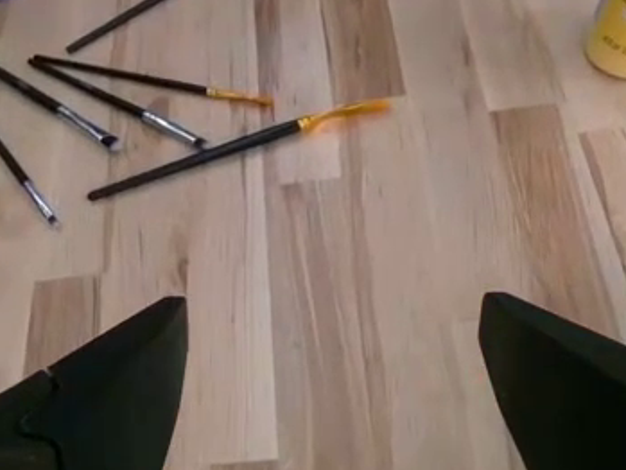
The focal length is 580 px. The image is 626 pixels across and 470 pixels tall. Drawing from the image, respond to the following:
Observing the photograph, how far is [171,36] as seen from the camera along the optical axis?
0.383 metres

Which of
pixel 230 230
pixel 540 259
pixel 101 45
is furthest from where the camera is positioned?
pixel 101 45

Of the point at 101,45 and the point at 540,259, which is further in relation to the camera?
the point at 101,45

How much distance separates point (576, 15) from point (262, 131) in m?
0.206

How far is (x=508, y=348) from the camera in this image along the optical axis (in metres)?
0.097

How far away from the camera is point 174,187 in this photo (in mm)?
336

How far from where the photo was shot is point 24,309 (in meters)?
0.313

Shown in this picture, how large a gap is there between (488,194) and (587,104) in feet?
0.268

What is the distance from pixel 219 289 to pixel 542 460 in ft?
0.770

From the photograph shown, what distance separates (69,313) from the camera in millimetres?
310

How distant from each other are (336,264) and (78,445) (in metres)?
0.248

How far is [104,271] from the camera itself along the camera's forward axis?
1.043 ft

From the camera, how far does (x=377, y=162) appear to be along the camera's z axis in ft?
1.082

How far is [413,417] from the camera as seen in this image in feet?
0.901

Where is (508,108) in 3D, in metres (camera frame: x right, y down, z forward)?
(0.112, -0.073, 0.336)

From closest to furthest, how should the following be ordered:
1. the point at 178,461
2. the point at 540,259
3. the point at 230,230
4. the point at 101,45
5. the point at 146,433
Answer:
the point at 146,433 → the point at 178,461 → the point at 540,259 → the point at 230,230 → the point at 101,45

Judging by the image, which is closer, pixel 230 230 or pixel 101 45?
pixel 230 230

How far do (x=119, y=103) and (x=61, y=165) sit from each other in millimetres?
53

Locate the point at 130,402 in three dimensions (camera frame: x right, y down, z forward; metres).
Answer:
(-0.024, 0.022, 0.076)

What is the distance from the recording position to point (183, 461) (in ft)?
0.903

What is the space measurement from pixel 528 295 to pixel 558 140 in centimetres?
9.3

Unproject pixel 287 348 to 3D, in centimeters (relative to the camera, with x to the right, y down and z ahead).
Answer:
(-1.3, 5.7, 29.2)

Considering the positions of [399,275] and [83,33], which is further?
[83,33]
